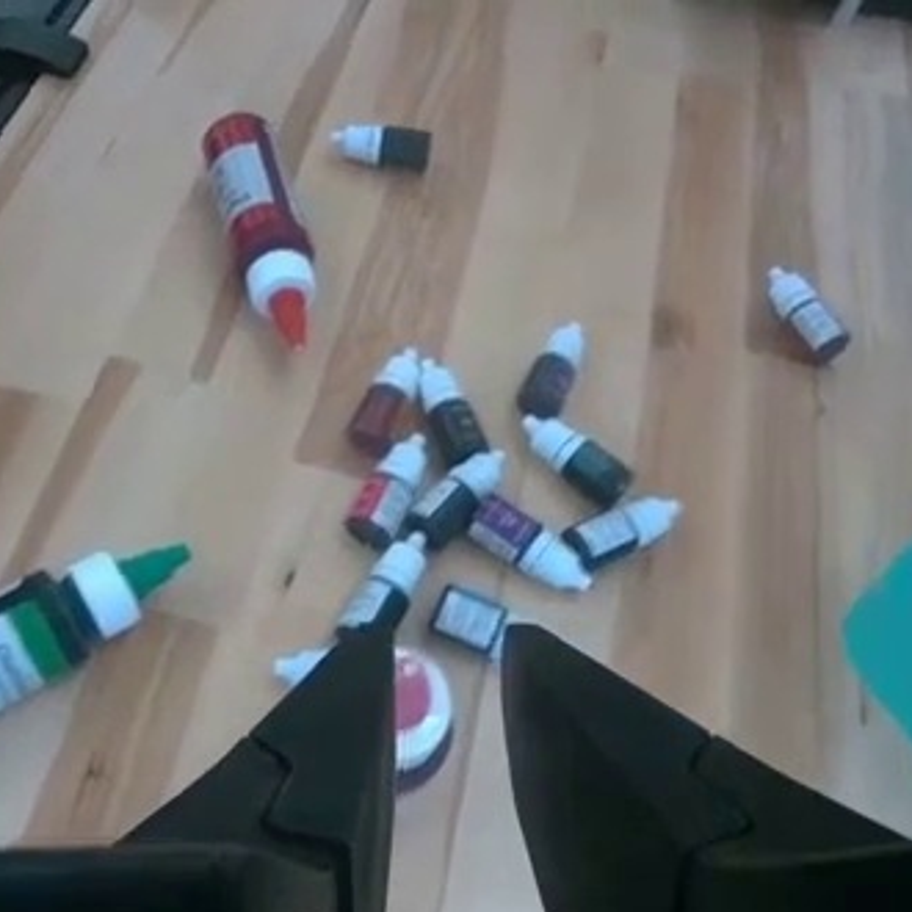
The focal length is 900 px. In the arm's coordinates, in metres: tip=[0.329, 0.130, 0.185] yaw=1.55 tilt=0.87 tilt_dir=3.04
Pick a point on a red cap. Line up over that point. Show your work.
Red cap: pixel (288, 302)
Where the gripper would land: (333, 870)
Offset right in the picture ≈ -0.024 m
Offset up in the picture ≈ 0.212 m
Picture right, in the arm's axes = (cos(yaw), sin(yaw)) = (cos(1.55), sin(1.55)) = (0.021, 1.000)
Picture up, in the arm's axes = (-sin(yaw), cos(yaw)) = (-1.000, 0.021)
Move = offset right × picture right + offset up × picture up = -0.024 × (0.021, 1.000) + 0.212 × (-1.000, 0.021) = (-0.213, -0.020) m
New position = tip + move = (0.329, 0.130) + (-0.213, -0.020) = (0.116, 0.110) m
Distance to move = √((-0.213)² + (-0.020)²) = 0.214 m
Lined up before moving (within 0.02 m)? 0.214 ≥ 0.02, so no
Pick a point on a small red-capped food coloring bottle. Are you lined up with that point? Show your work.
Small red-capped food coloring bottle: pixel (258, 205)
Where the gripper would land: (333, 870)
Offset right in the picture ≈ -0.039 m
Offset up in the picture ≈ 0.252 m
Picture right, in the arm's axes = (cos(yaw), sin(yaw)) = (cos(1.55), sin(1.55)) = (0.021, 1.000)
Picture up, in the arm's axes = (-sin(yaw), cos(yaw)) = (-1.000, 0.021)
Move = offset right × picture right + offset up × picture up = -0.039 × (0.021, 1.000) + 0.252 × (-1.000, 0.021) = (-0.253, -0.034) m
New position = tip + move = (0.329, 0.130) + (-0.253, -0.034) = (0.076, 0.096) m
Distance to move = √((-0.253)² + (-0.034)²) = 0.255 m
Lined up (within 0.02 m)? 0.255 ≥ 0.02, so no
